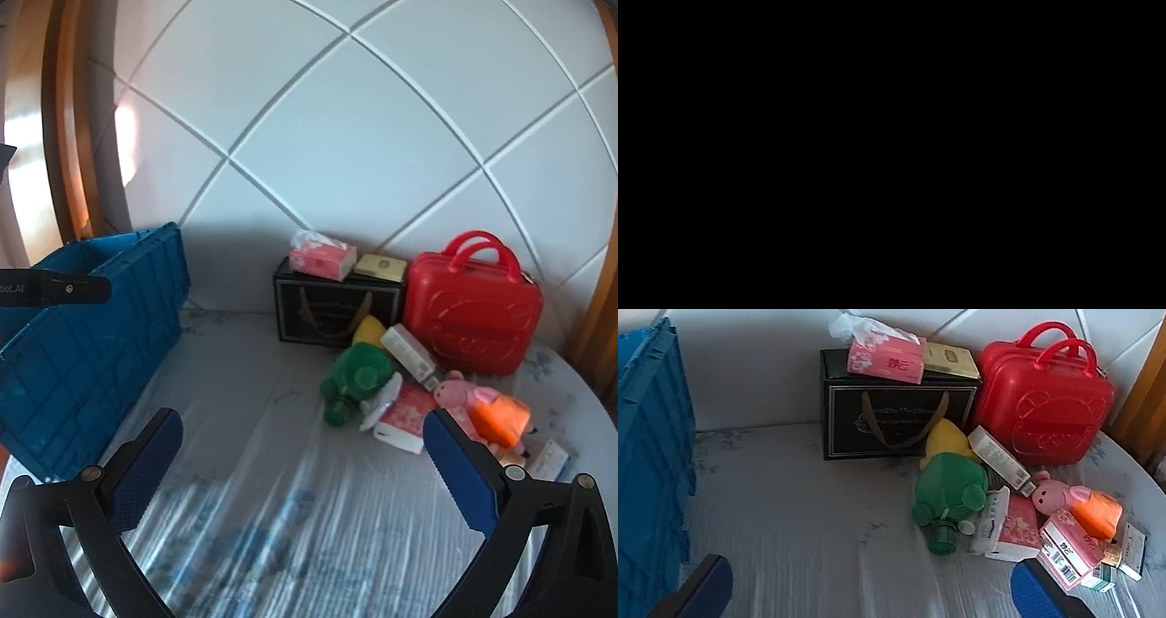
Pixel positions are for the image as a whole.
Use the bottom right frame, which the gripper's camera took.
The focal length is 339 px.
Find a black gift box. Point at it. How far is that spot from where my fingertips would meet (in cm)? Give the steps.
Where the fingertips would meet: pixel (868, 549), depth ≈ 13.1 cm
Black gift box: pixel (892, 414), depth ≈ 58.5 cm
Ahead = object depth - fingertip depth = 58.5 - 13.1 = 45.4 cm
Right of the fingertips ≈ 4.2 cm
Down from the fingertips ≈ -11.7 cm
Straight-line distance = √(ahead² + right² + down²) = √(45.4² + 4.2² + (-11.7)²) = 47.1 cm
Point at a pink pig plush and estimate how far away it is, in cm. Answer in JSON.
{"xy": [1056, 496], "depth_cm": 51.5}
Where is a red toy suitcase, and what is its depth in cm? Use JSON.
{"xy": [1045, 406], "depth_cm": 55.3}
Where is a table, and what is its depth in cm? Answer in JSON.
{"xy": [842, 612], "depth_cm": 44.7}
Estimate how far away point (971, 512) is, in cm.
52.3
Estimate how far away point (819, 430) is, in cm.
71.9
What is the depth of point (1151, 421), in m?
0.801
